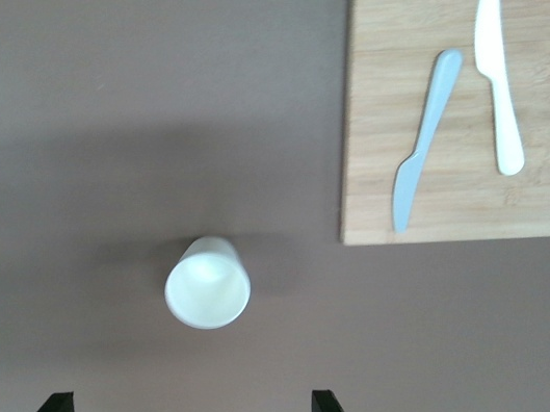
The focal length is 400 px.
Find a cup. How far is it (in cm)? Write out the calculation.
Pixel: (207, 290)
Edges: (178, 262), (243, 310)
Size in pixels = √((243 − 178)² + (310 − 262)²) = 81 px
Real size ≈ 7.5 cm
Distance = focal length × real size / size in pixels = 400 × 7.5 / 81 = 37.0 cm
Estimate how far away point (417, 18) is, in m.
0.353
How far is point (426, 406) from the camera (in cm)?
50.8
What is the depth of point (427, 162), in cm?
39.4
